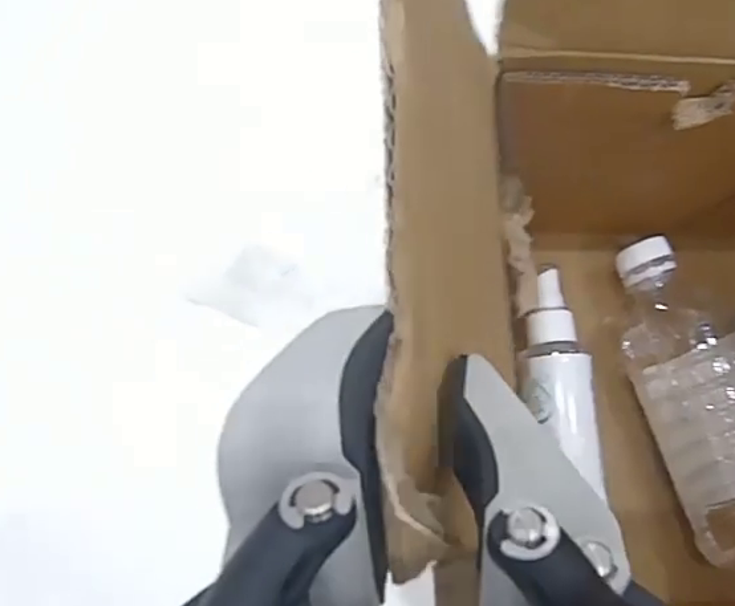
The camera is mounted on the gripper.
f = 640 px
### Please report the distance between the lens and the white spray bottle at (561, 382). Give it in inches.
It's roughly 12.6 in from the lens.

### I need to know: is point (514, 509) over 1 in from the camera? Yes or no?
yes

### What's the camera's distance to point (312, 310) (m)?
Point (312, 310) sits about 0.377 m away.

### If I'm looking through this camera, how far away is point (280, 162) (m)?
Around 0.400 m.

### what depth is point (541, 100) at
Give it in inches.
It's roughly 9.8 in from the lens.

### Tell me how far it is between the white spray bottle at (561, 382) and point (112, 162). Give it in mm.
It's about 292 mm.

